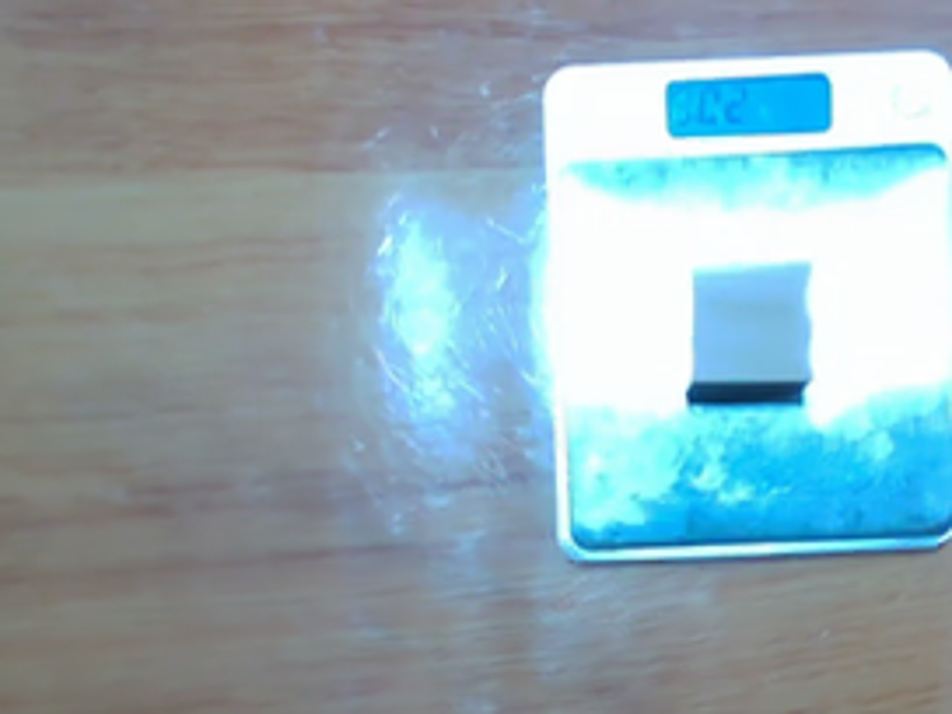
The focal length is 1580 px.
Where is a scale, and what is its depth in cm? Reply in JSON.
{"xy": [750, 257], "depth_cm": 41.0}
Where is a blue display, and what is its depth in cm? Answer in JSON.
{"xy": [778, 103], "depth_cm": 41.1}
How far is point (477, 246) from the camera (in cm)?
42.3
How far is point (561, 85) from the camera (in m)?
0.413
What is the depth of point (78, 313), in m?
0.424
